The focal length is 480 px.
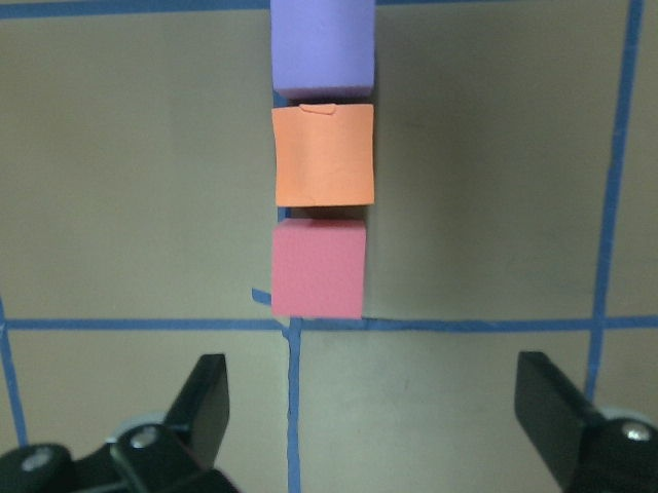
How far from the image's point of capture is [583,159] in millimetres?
341

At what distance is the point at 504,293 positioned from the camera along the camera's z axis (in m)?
0.361

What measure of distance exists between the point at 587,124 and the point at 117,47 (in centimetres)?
34.1

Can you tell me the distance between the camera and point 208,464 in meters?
0.114

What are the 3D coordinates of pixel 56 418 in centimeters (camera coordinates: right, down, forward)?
(-22.7, 14.0, 39.1)

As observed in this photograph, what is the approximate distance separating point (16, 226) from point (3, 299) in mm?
61

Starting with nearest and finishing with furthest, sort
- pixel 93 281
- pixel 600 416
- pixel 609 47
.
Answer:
1. pixel 600 416
2. pixel 609 47
3. pixel 93 281

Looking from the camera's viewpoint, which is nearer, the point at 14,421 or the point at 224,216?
the point at 224,216

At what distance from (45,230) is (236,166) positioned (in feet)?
0.519

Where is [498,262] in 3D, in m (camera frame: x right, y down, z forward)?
(0.124, 0.010, 0.357)

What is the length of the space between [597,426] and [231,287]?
0.299 metres

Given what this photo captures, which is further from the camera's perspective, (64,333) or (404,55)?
(64,333)

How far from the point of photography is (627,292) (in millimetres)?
358

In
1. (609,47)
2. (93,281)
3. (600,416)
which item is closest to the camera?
(600,416)

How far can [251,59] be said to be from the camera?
345 millimetres

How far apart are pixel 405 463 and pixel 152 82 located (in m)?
0.355

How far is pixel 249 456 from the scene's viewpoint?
391 millimetres

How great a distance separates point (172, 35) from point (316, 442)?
1.084 feet

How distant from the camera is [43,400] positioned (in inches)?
15.33

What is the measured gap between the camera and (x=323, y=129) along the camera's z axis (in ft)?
0.974

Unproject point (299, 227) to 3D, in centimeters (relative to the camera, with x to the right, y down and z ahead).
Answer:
(-2.1, -1.4, 31.3)

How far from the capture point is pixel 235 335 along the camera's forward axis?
0.375 m

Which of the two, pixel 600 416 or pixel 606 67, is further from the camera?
pixel 606 67
